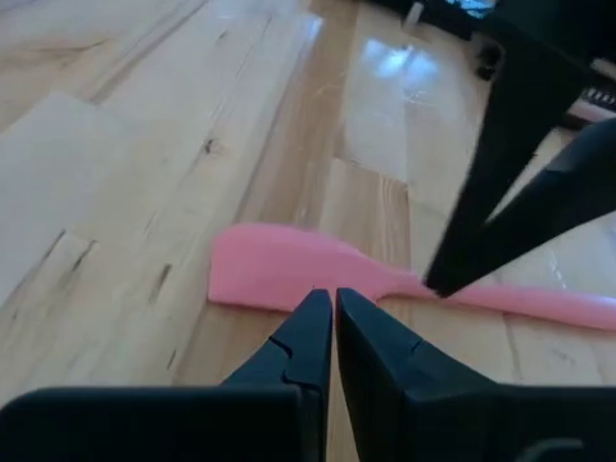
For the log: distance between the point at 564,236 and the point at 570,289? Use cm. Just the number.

4.5

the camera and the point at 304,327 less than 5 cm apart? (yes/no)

No.

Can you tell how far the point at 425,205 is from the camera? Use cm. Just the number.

21.7

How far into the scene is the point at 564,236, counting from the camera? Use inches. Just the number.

9.6

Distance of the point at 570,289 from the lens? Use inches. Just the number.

8.3

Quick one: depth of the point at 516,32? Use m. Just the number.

0.098

